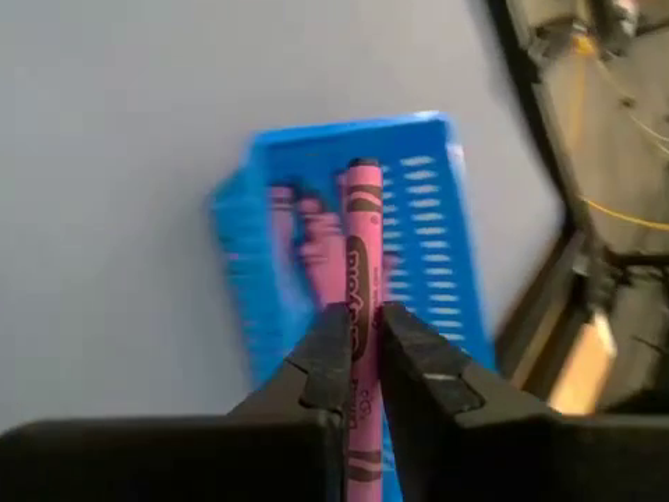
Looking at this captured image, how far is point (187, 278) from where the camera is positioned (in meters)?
0.184

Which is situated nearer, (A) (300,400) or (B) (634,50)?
(A) (300,400)

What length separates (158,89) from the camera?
0.177m

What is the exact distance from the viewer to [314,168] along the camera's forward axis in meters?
0.206

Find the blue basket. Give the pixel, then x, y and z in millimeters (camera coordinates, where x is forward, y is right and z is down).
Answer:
(431, 239), at (229, 48, -6)

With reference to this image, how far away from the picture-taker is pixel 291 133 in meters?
0.150

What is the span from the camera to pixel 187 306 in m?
0.184

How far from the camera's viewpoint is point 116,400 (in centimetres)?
16.5

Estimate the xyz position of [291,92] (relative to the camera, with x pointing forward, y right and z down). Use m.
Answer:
(0.220, -0.021, -0.077)

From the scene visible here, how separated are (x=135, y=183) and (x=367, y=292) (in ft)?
0.374

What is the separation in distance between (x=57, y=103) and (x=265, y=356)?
11.9 cm

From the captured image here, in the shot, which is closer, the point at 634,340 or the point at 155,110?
the point at 155,110

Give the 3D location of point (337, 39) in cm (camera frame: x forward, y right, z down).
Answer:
(24.0, 0.2, -11.2)

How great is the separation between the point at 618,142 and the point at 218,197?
3359mm

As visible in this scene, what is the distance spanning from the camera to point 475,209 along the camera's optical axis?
1.051 feet

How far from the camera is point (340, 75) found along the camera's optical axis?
0.789 ft

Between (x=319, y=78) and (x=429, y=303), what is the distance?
12.9 cm

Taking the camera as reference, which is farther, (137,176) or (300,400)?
(137,176)
